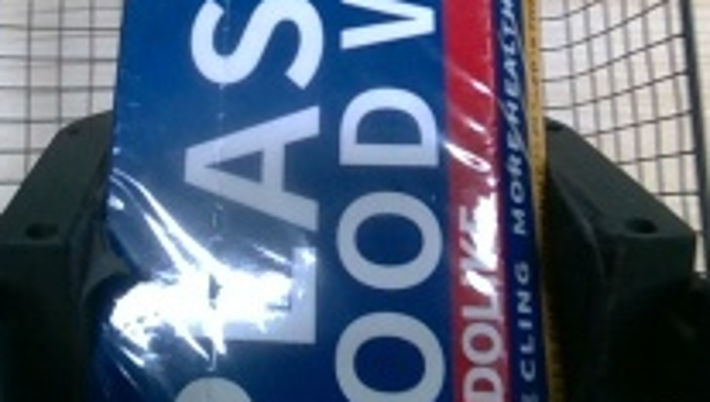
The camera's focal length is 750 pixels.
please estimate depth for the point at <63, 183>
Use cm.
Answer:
roughly 8.0 cm
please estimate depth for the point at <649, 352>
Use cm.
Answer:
roughly 8.2 cm
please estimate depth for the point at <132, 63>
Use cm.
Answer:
roughly 8.4 cm
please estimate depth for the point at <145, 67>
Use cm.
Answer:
roughly 8.4 cm
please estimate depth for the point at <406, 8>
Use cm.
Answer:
roughly 8.6 cm
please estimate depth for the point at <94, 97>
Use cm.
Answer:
roughly 32.9 cm
